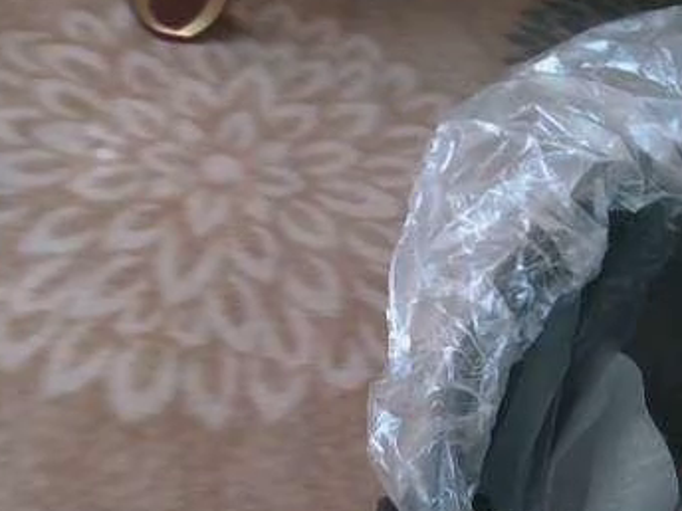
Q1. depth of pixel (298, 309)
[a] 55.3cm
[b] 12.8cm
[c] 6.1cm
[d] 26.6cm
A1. a

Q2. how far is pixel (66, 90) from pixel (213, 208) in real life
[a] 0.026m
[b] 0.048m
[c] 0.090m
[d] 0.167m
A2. d

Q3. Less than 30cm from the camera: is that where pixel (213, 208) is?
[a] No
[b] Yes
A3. a

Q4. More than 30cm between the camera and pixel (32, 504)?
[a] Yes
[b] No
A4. a

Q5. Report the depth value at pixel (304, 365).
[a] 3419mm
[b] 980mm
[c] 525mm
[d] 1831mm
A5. c

